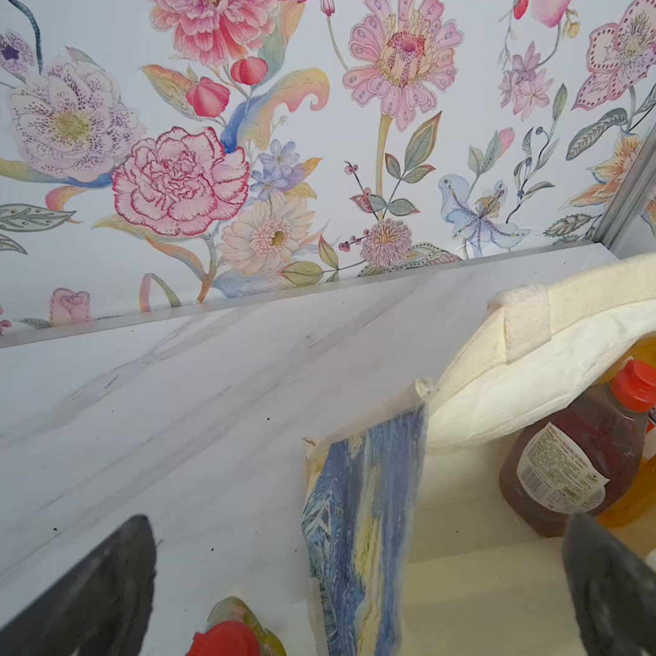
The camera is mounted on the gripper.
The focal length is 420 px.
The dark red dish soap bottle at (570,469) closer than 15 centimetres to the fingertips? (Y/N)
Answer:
N.
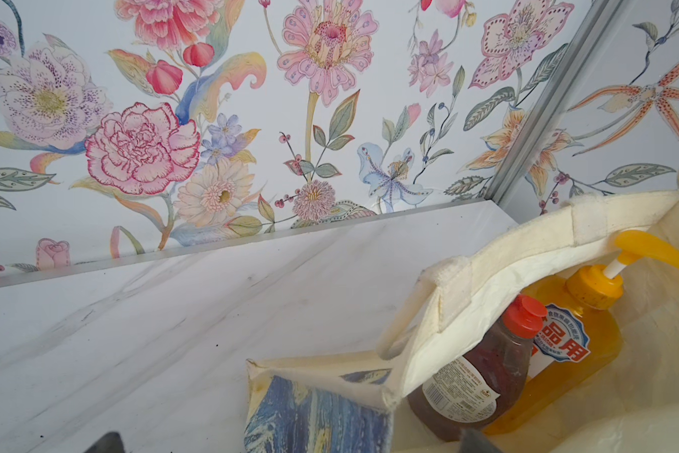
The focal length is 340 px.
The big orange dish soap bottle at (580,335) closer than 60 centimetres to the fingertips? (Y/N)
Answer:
Y.
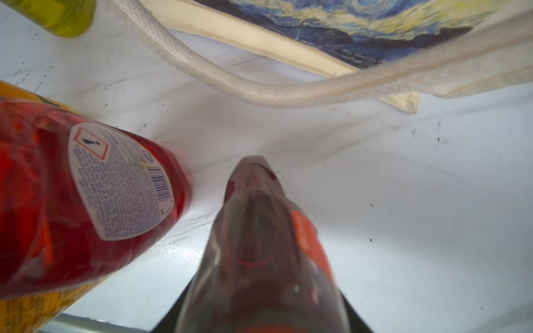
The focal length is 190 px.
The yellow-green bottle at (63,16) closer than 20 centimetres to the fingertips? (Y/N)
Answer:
N.
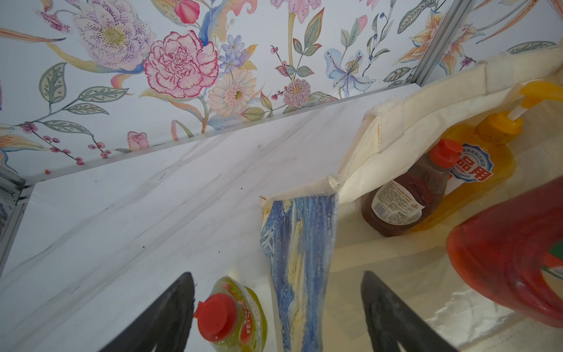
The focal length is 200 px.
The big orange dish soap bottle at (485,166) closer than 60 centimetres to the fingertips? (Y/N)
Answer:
Y.
